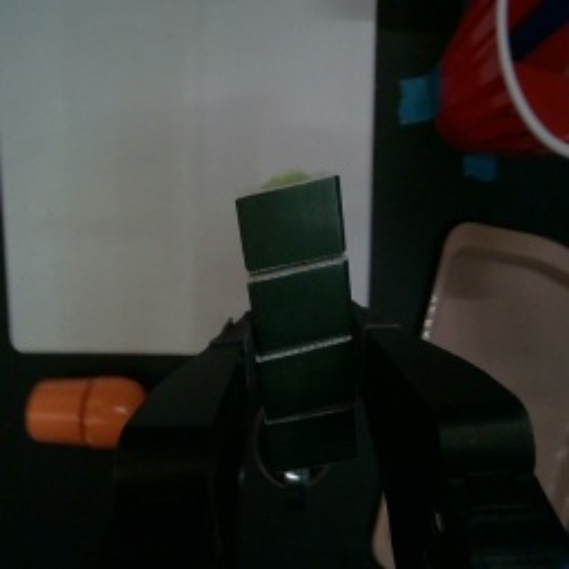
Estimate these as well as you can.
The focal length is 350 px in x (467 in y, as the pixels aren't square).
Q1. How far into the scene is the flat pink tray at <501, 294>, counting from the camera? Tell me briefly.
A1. It's about 0.272 meters away.

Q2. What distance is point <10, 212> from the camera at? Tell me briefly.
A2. It's 0.256 meters away.

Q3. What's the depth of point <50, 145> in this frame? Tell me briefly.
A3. I'd estimate 0.253 meters.

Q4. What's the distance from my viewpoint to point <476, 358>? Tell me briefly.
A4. About 0.276 meters from the camera.

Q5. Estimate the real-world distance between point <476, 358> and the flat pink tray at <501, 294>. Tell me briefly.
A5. Just about 0.042 meters.

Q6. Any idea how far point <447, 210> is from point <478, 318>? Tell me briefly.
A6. Around 0.070 meters.

